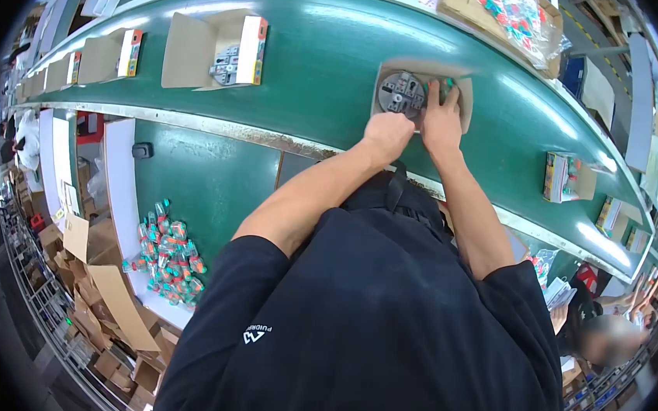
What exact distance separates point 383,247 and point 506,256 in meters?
0.202

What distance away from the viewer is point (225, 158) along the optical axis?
0.590 meters

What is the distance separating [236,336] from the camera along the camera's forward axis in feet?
0.523

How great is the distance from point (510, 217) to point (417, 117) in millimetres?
403

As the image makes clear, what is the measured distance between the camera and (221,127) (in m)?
0.552

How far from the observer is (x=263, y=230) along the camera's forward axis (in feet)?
0.907

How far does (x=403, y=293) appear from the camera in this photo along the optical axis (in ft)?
0.635

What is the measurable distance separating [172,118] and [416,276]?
73.0 centimetres

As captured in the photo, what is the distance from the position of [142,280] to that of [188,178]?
24.11 inches

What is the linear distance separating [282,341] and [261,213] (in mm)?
171

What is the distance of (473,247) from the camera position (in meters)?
0.308

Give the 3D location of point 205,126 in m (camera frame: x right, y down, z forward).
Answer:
(-0.337, -0.213, 0.558)

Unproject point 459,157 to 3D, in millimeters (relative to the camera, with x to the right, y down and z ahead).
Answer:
(233, -88, 377)

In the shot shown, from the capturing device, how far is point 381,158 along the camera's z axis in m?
0.373

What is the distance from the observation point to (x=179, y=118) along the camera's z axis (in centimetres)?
55.9

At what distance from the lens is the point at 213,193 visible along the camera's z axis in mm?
643

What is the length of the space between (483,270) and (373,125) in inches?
12.04

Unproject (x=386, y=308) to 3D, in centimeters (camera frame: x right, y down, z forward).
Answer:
(4.7, 8.5, 17.9)
